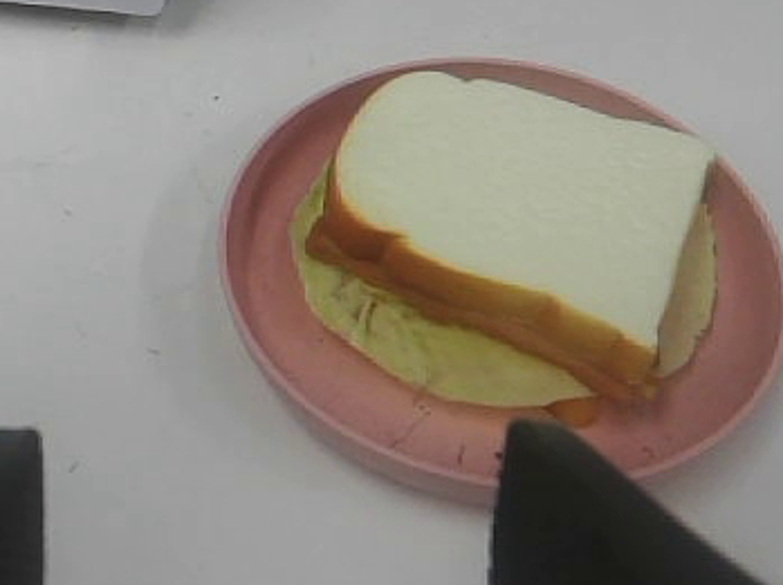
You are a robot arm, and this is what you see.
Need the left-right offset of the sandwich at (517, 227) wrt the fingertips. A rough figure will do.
right by 0.09 metres
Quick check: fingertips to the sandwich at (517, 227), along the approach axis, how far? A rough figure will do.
about 0.26 metres
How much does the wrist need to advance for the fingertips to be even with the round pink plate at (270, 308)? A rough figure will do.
about 0.28 metres
